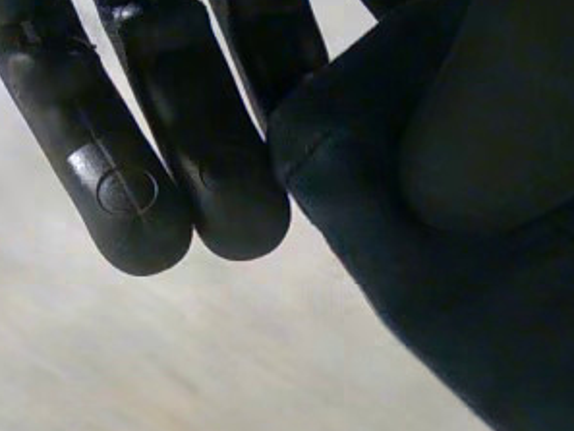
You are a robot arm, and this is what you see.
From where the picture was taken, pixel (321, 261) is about 0.607 m away.
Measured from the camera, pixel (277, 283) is 0.618 m away.
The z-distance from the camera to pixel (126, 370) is 0.657 m.
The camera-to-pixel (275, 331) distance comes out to 0.610 m.
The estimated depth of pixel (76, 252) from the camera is 0.714 m.
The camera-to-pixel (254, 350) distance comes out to 0.613 m.
